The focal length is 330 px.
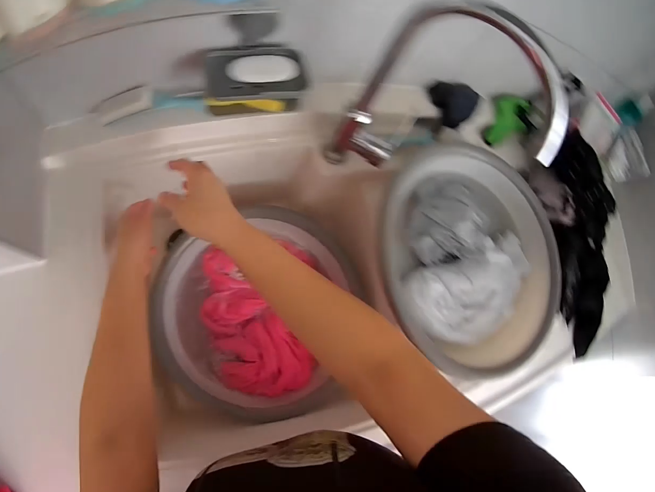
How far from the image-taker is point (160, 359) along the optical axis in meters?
0.47

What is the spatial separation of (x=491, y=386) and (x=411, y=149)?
44.3 centimetres

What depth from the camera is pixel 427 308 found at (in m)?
0.46

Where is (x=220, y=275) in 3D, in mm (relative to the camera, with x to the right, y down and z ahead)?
(-199, 54, 586)

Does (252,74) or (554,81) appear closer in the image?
(554,81)

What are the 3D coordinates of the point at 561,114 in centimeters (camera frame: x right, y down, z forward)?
(21.1, -11.8, 22.1)

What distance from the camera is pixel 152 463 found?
0.25 meters

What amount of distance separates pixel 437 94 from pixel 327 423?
0.64 m

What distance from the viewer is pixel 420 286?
0.47 m

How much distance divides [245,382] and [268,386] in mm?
42

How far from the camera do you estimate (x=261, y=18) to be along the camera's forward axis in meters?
0.33

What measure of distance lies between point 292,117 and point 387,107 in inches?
5.98

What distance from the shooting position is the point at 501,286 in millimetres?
502

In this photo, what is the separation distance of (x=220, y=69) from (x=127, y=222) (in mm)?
232

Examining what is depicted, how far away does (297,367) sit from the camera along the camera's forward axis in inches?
22.44

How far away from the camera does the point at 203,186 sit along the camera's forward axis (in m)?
0.34

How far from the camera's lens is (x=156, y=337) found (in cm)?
48.2

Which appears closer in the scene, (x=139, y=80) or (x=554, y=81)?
(x=554, y=81)

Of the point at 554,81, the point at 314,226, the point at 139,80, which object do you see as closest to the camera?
the point at 554,81

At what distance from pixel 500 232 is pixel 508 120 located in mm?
285

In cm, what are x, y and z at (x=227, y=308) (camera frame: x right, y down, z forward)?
(-17.9, 11.3, 56.8)

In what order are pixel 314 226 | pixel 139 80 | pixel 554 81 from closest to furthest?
pixel 554 81, pixel 139 80, pixel 314 226
